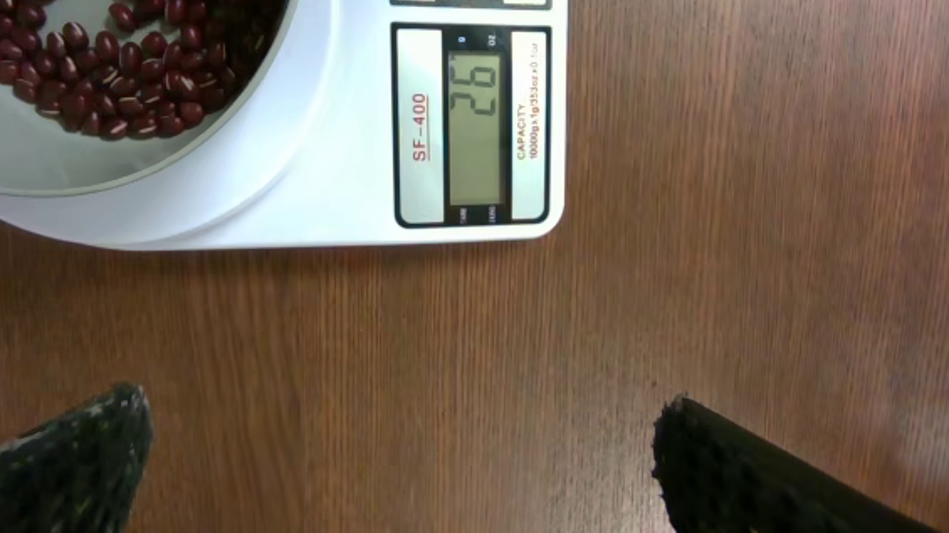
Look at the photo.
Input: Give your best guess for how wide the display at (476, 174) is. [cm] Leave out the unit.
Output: 2
